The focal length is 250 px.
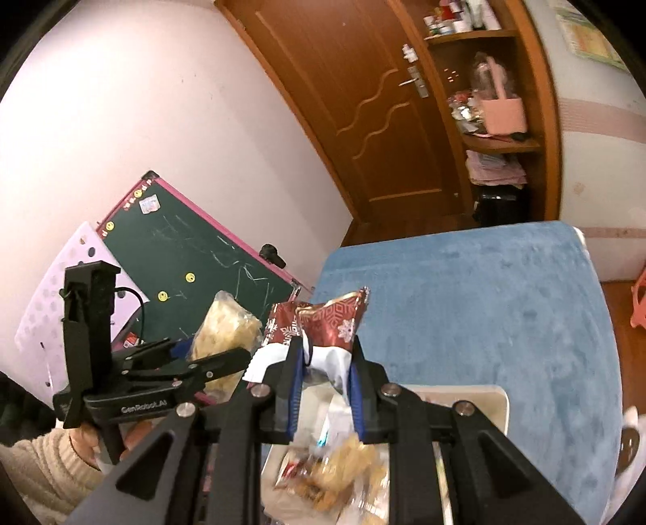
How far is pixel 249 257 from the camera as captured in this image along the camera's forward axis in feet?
2.651

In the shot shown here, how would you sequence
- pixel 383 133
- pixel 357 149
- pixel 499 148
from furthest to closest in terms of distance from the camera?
1. pixel 357 149
2. pixel 383 133
3. pixel 499 148

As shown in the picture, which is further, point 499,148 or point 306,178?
point 306,178

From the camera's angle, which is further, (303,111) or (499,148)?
(303,111)

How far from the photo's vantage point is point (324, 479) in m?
0.222

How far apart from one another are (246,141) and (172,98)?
1.510 feet

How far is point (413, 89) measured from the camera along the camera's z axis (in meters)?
0.975

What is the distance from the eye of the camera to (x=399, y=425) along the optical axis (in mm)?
61

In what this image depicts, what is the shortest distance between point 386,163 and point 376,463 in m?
1.583

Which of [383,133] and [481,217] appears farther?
[383,133]

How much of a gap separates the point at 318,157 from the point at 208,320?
159.6 cm

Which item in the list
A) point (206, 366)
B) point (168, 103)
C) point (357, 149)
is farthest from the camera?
point (357, 149)

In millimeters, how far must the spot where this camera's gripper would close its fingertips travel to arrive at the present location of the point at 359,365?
37

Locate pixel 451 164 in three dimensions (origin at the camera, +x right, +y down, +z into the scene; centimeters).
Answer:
(78.8, -69.8, 125.8)

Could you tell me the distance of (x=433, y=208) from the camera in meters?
1.557

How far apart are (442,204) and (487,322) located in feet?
4.540

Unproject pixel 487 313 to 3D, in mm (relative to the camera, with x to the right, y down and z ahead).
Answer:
(292, 62, 367)

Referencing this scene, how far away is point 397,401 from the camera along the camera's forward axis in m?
0.072

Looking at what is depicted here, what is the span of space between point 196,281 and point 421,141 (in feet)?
4.539

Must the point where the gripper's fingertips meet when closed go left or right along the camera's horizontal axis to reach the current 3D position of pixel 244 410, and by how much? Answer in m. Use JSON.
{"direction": "left", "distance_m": 0.026}

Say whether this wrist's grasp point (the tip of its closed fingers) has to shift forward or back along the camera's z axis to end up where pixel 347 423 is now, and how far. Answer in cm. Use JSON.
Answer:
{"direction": "forward", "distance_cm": 19.2}

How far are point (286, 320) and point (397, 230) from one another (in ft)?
5.492

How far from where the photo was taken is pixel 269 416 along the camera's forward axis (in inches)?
2.79

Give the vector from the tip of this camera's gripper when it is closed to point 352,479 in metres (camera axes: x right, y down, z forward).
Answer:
(0.036, 0.227, 0.112)

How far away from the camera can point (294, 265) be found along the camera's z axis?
137.1 cm

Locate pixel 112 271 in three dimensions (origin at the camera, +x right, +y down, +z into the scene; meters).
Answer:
(-0.193, -0.006, 0.164)

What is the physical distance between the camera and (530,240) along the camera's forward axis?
393 millimetres
